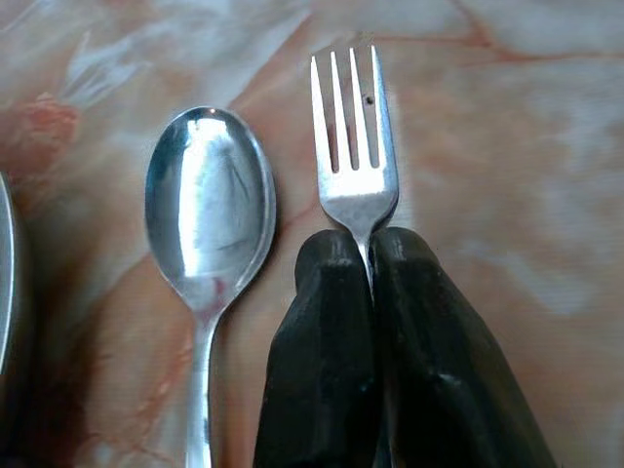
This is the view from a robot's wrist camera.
**Report the depth value at the spot at (332, 41).**
Roughly 0.148 m

**Please compute the straight-line distance between the spot at (332, 41) and the spoon at pixel (207, 205).**
Roughly 0.084 m

**am i right that the fork at pixel (359, 194) is further from camera than the spot at (409, 283)**
Yep

